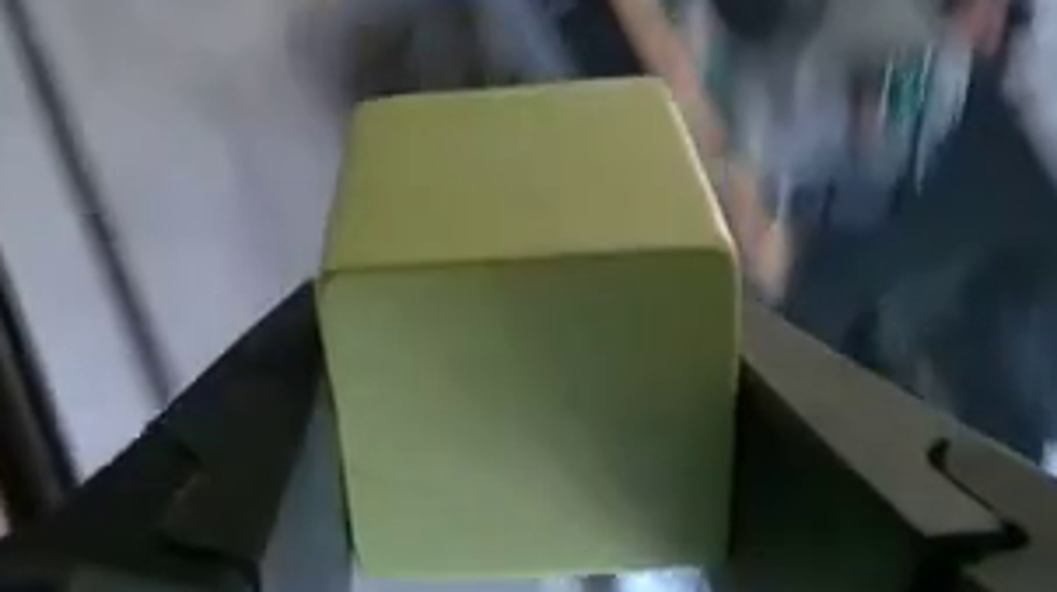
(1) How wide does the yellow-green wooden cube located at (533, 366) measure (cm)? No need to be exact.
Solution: 3 cm
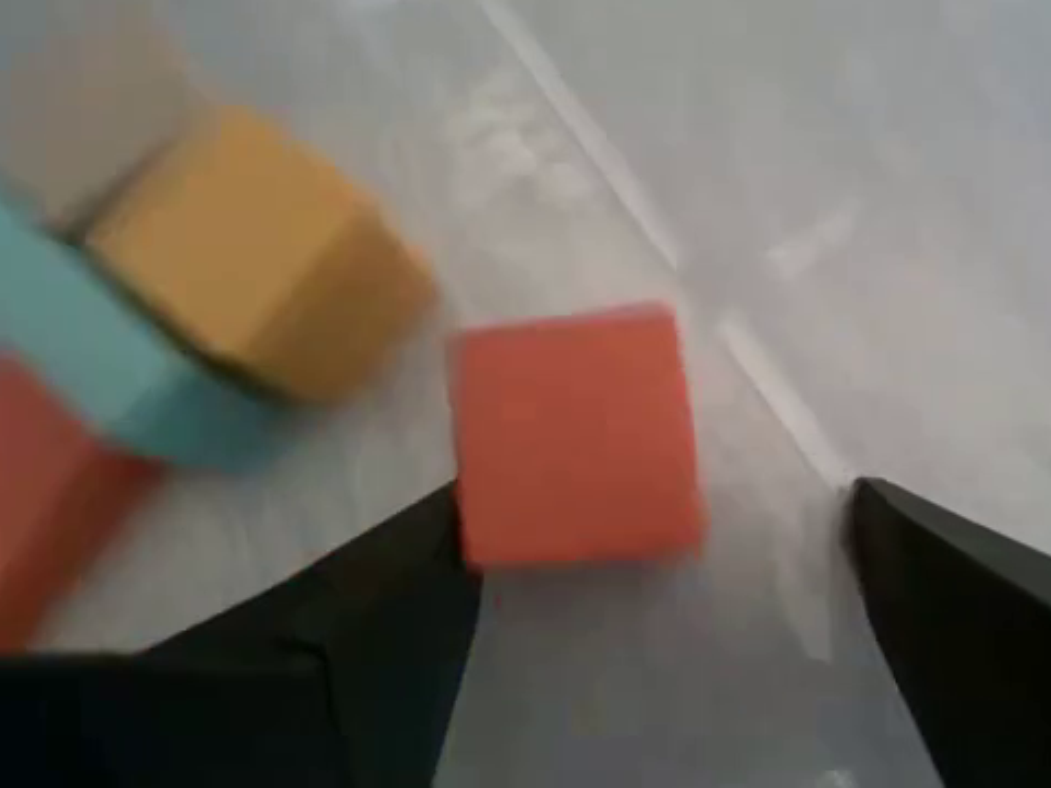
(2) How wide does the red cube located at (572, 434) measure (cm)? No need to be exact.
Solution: 3 cm
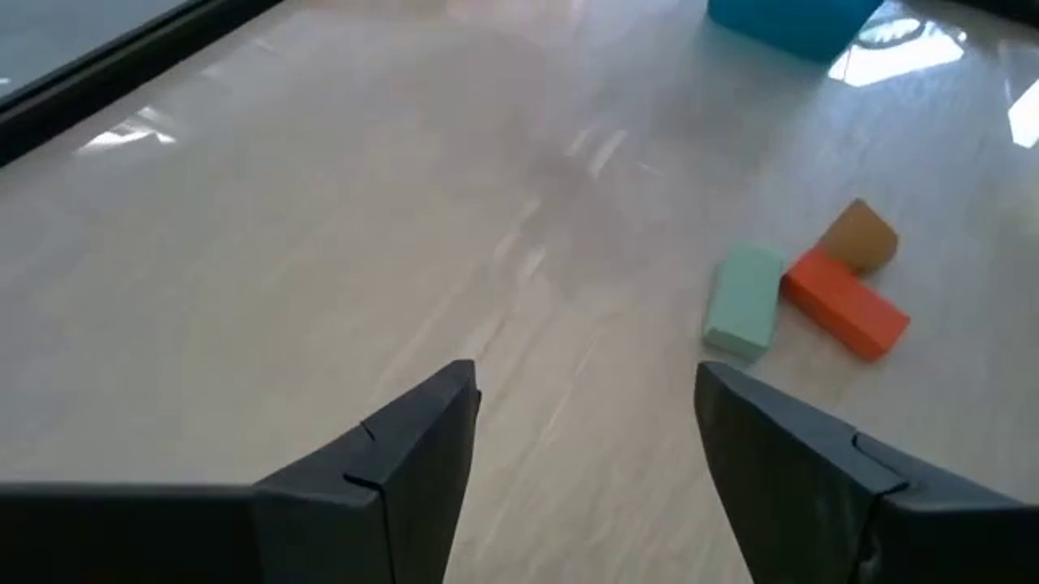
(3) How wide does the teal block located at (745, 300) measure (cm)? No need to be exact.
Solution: 3 cm
